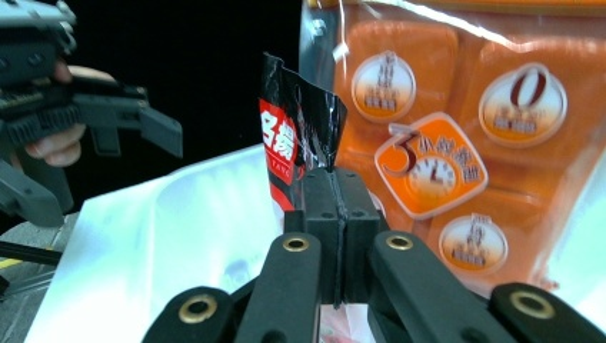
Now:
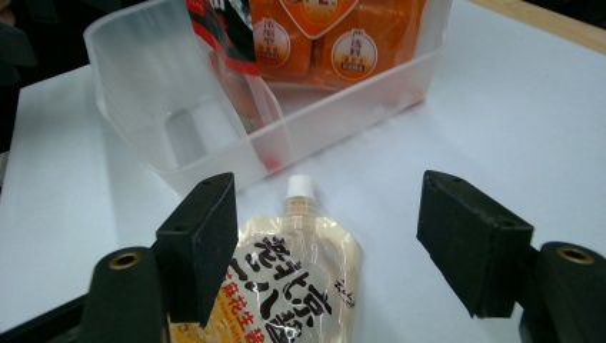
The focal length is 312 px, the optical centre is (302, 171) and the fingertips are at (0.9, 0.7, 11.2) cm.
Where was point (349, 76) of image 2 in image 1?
[462, 267]
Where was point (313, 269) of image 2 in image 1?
out of view
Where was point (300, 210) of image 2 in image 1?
out of view
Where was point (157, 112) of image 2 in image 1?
[212, 261]
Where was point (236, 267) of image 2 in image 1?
out of view
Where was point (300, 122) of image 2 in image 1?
out of view
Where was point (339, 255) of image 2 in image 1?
out of view
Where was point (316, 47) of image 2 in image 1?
[419, 227]
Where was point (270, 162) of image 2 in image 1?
out of view
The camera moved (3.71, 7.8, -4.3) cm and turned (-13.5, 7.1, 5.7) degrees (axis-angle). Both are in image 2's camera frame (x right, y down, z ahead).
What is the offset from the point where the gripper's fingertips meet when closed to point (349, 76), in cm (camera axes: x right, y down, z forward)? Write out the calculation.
Match in image 1: (462, 267)
Lens distortion: small
Corrected for the turn = (462, 267) rotated by (13.5, -7.1, -5.7) degrees = (415, 175)
Disparity in y = 175 − 76 = 99 px
Pixels from centre = 175 − 171 = 4 px
Depth = (focal length × move down − pixels from centre × move ahead) ÷ disparity = (312 × 7.8 − 4 × (-4.3)) ÷ 99 = (2433.6 − (-17.2)) ÷ 99 = 2450.8 ÷ 99 = 24.8 cm
Right of the camera = (x − centre x) × depth ÷ focal length = (349 − 302) × 24.8 ÷ 312 = 3.7 cm
Down from the camera = (y − centre y) × depth ÷ focal length = (76 − 171) × 24.8 ÷ 312 = -7.6 cm
From the fingertips = (right, down, depth) − fingertips = (3.7, -7.6, 24.8) − (0.9, 0.7, 11.2) = (2.8, -8.3, 13.6) cm
Between the fingers? no
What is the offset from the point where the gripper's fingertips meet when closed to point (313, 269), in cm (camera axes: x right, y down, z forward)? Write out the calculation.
Match in image 1: out of view, so can't triangulate
Depth by eye ≈ 17.4 cm
Right of the camera = (x − centre x) × depth ÷ focal length = (313 − 302) × 17.4 ÷ 312 = 0.6 cm
Down from the camera = (y − centre y) × depth ÷ focal length = (269 − 171) × 17.4 ÷ 312 = 5.5 cm
From the fingertips = (right, down, depth) − fingertips = (0.6, 5.5, 17.4) − (0.9, 0.7, 11.2) = (-0.3, 4.8, 6.2) cm
Between the fingers? no
